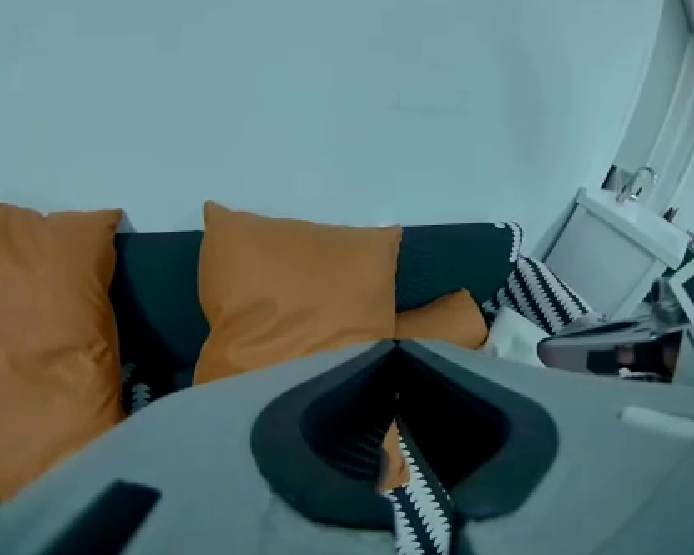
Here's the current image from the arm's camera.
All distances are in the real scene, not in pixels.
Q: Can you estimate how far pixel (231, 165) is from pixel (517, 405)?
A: 50.8 cm
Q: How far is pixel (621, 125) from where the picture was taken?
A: 56.1 cm
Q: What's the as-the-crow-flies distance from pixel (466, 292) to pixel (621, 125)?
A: 108.2 cm
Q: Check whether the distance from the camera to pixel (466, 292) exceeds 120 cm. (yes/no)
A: no
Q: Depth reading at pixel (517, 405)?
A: 5.9 cm
